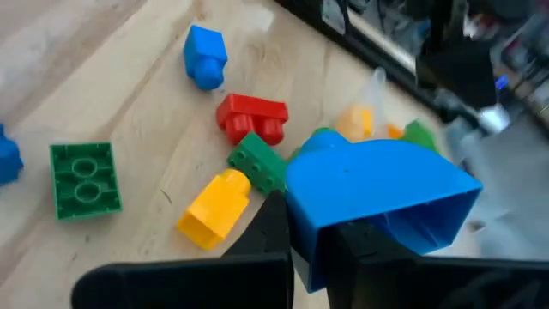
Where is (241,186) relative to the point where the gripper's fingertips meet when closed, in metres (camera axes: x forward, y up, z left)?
(0.101, -0.005, 0.037)

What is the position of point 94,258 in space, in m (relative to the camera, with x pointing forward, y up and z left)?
(0.164, -0.061, 0.109)

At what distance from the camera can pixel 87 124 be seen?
199 mm

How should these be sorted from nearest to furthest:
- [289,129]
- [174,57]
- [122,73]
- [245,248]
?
1. [245,248]
2. [122,73]
3. [174,57]
4. [289,129]

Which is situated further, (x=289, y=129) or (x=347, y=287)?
(x=289, y=129)

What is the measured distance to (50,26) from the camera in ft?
0.722

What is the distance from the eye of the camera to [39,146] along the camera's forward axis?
0.581 feet

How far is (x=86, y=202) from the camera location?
0.156m

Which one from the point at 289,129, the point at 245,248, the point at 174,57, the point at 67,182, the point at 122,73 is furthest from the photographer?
the point at 289,129

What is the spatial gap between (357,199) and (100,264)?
0.160 m

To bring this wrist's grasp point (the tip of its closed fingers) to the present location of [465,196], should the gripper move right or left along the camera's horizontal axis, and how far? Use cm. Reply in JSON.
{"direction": "right", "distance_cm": 5.6}

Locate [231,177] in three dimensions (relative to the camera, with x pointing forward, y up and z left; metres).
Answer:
(0.210, -0.016, 0.034)

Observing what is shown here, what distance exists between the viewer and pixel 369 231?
7.2 centimetres

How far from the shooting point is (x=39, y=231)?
0.515 ft

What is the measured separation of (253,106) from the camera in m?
0.254

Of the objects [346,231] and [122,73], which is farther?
[122,73]

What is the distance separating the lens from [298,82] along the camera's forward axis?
0.368 metres

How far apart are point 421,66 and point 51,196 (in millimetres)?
276

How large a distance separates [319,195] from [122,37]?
25.6 centimetres

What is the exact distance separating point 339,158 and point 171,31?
26.3 centimetres

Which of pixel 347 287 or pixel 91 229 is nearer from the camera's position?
pixel 347 287

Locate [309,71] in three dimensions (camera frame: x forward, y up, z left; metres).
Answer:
(0.396, 0.120, -0.047)

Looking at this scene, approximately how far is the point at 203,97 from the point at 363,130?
0.571 ft

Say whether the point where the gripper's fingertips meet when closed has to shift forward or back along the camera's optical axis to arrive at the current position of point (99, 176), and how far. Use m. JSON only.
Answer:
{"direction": "forward", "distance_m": 0.060}

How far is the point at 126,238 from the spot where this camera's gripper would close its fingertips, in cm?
13.2

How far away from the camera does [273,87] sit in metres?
0.335

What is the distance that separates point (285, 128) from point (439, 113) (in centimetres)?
42.3
